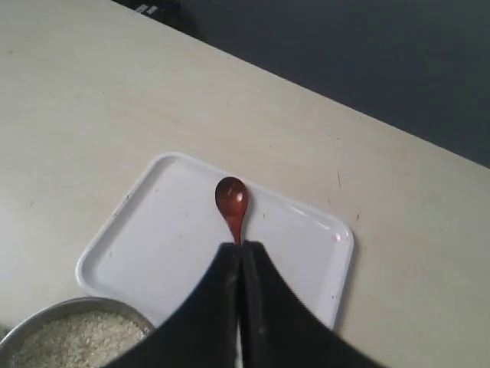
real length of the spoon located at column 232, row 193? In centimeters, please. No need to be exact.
I'd say 7 cm.
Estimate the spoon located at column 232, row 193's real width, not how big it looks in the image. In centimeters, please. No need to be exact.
It's about 3 cm across.
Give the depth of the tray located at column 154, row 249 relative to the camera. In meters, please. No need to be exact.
The tray located at column 154, row 249 sits about 0.41 m away.
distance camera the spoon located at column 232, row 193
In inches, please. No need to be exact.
Its depth is about 18 in.
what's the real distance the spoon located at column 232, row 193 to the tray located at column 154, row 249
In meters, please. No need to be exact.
Around 0.11 m.
